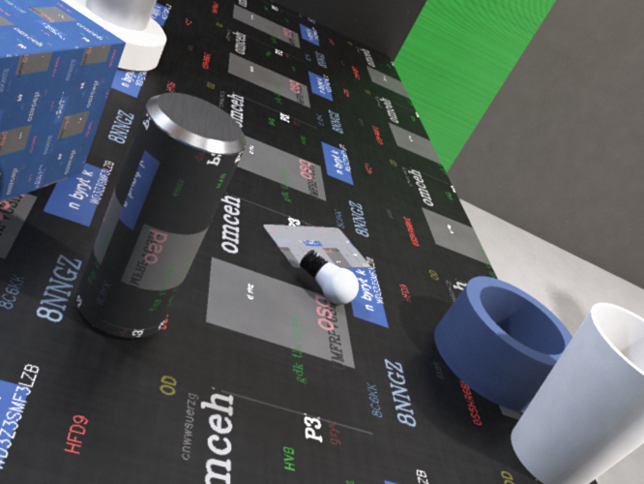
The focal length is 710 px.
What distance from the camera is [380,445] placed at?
1.400 ft

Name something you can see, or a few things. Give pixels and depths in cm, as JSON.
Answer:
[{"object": "bulb", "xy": [331, 278], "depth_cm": 51.9}, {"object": "can", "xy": [159, 213], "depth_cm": 35.4}, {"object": "cup", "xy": [604, 399], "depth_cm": 42.8}]

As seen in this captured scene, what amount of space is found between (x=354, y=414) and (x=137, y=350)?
0.454 feet

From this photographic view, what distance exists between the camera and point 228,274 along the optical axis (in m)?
0.50

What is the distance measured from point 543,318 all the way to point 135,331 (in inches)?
13.18

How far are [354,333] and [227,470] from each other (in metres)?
0.18

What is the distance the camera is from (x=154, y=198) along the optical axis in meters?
0.35

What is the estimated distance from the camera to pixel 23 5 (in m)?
0.44

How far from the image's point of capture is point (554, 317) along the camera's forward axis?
574mm

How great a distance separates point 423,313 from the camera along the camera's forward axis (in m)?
0.58

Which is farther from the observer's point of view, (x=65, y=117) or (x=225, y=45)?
(x=225, y=45)

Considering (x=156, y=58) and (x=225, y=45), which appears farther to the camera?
(x=225, y=45)

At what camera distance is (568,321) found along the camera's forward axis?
108.02 inches

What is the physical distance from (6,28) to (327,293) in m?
0.27

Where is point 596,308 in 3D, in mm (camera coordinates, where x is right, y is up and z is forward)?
(179, -43, 459)

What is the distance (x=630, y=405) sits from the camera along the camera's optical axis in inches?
16.56

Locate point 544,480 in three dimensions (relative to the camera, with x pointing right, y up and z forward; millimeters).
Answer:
(149, -159, 469)
